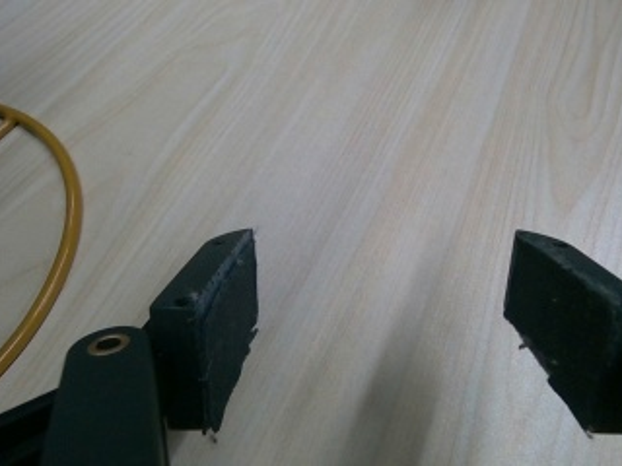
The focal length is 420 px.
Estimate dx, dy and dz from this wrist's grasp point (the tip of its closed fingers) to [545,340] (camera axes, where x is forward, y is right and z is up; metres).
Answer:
(-0.033, 0.027, -0.014)

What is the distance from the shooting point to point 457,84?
193 millimetres

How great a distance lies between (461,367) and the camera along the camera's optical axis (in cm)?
13.2

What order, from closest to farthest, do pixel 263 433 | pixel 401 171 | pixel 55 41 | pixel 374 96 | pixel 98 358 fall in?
pixel 98 358
pixel 263 433
pixel 401 171
pixel 374 96
pixel 55 41

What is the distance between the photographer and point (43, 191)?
177 mm

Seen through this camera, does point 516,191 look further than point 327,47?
No

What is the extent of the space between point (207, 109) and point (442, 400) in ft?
0.50

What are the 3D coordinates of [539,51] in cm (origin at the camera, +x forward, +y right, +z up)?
(20.1, 11.4, 9.1)

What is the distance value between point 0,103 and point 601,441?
10.65 inches

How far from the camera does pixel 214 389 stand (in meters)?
0.07

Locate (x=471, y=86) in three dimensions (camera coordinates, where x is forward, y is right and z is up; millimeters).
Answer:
(191, 75, 69)

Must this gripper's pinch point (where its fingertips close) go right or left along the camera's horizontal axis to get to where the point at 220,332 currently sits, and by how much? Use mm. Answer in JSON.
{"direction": "left", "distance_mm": 35}

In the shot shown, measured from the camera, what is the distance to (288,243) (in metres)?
0.16

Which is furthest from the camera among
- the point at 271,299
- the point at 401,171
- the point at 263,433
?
the point at 401,171

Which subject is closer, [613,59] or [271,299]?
[271,299]

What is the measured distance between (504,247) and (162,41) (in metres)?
0.19

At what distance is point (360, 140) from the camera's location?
0.18 m

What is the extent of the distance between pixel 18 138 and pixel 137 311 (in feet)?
0.34

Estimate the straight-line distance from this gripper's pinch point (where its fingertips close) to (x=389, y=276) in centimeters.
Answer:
3.9

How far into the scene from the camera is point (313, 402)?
131 millimetres

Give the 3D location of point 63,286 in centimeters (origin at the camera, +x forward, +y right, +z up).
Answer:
(15.6, -8.7, -1.9)

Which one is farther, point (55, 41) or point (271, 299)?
point (55, 41)

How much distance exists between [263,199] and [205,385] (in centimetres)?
10.3

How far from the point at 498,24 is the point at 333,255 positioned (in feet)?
0.52

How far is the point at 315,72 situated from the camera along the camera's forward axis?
201 mm

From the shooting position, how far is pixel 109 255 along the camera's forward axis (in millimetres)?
161

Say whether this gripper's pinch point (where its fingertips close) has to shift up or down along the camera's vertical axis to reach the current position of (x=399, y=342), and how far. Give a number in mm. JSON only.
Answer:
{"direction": "down", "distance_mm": 29}
